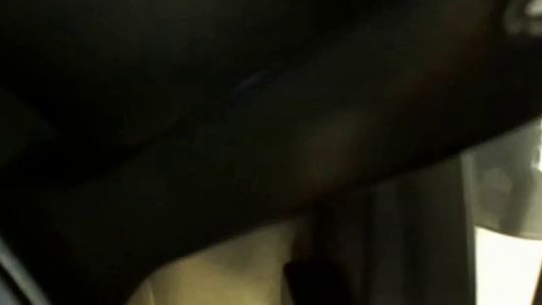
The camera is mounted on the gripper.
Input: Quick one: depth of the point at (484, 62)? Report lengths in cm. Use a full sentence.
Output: Seen from the camera, the point at (484, 62) lies at a depth of 8.6 centimeters.
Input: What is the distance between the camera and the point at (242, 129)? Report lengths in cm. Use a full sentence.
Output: As far as I can tell, the point at (242, 129) is 9.6 centimeters from the camera.
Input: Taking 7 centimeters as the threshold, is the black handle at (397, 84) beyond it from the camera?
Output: yes
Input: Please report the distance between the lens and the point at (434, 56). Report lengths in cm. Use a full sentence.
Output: The point at (434, 56) appears at a camera distance of 8.7 centimeters.
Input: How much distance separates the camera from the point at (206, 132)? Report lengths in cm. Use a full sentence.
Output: The camera is separated from the point at (206, 132) by 9.7 centimeters.
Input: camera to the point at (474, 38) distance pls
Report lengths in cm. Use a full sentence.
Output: The distance from the camera to the point at (474, 38) comes out to 8.6 centimeters.
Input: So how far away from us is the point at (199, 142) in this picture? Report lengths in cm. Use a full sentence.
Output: The camera depth at the point at (199, 142) is 9.8 centimeters.
